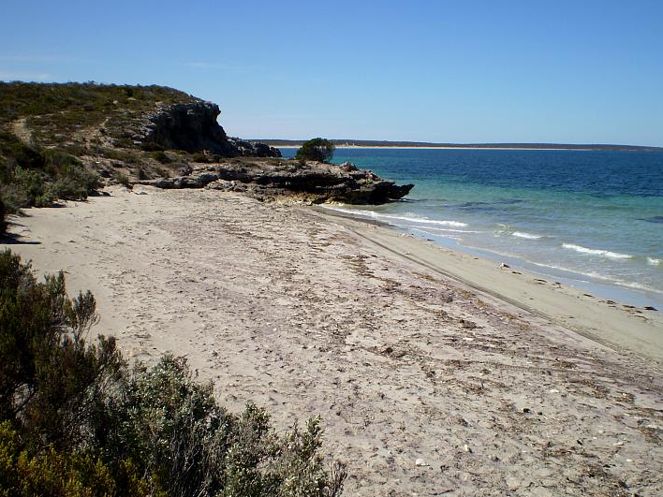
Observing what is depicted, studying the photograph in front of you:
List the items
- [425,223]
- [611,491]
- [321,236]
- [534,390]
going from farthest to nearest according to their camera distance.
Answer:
[425,223]
[321,236]
[534,390]
[611,491]

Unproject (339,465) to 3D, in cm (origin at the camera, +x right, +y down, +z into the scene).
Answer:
(7, 188, 453)

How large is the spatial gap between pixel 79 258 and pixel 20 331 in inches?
266

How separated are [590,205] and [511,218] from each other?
9010mm

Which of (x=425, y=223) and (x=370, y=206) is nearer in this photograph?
(x=425, y=223)

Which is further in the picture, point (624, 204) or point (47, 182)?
point (624, 204)

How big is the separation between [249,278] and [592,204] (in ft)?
95.9

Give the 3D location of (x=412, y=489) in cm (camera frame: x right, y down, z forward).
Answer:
(67, 199, 432)

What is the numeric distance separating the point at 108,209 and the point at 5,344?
1470cm

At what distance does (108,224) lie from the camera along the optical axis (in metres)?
14.5

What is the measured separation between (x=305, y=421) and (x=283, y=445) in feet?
5.95

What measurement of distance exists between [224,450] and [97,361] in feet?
3.85

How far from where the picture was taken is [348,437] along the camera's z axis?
4.99 meters

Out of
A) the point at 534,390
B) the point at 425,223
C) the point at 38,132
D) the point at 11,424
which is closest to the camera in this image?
the point at 11,424

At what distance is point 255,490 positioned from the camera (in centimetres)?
288

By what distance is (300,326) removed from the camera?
795 centimetres

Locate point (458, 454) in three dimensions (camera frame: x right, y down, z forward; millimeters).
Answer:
(1184, 1922, 4896)

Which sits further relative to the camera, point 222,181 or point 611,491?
point 222,181

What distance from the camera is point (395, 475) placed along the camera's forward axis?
4.49 m

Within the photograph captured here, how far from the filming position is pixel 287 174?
32052mm

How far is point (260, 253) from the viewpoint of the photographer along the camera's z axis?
1309 centimetres

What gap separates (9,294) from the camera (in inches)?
191

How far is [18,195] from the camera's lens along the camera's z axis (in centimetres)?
1442
